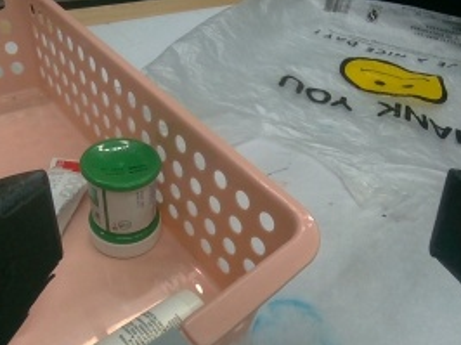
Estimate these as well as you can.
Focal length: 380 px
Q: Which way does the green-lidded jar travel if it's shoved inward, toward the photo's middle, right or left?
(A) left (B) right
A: B
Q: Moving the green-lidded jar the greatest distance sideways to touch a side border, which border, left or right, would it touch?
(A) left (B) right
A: B
